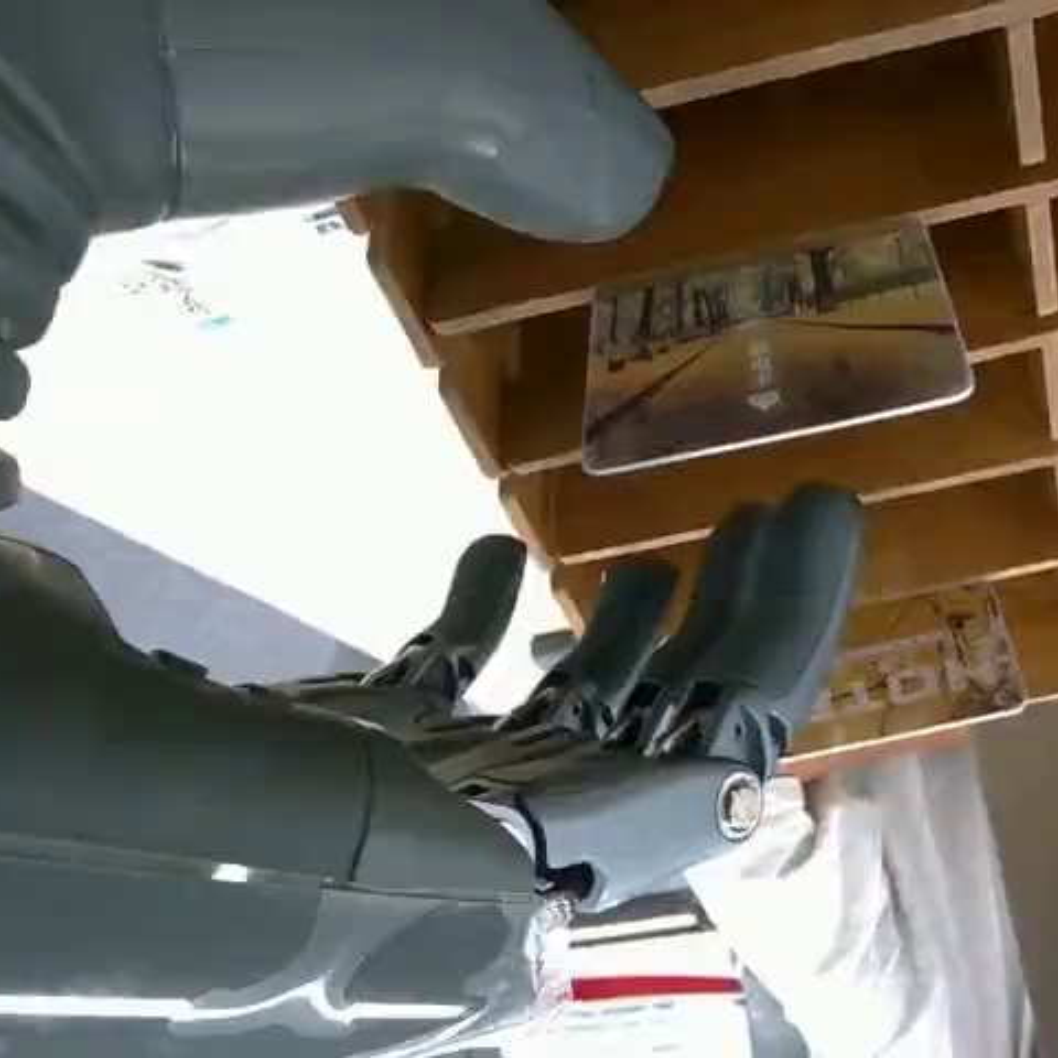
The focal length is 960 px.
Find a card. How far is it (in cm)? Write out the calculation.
Location: (772, 342)
Edges: (585, 383), (952, 306)
Size in pixels = sqrt((952 - 585)^2 + (383 - 306)^2) = 375 px
Actual size ≈ 5.3 cm
Depth = focal length * actual size / size in pixels = 960 * 5.3 / 375 = 13.6 cm
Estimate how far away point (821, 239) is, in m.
0.15
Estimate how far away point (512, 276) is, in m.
0.16
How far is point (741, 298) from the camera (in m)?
0.14
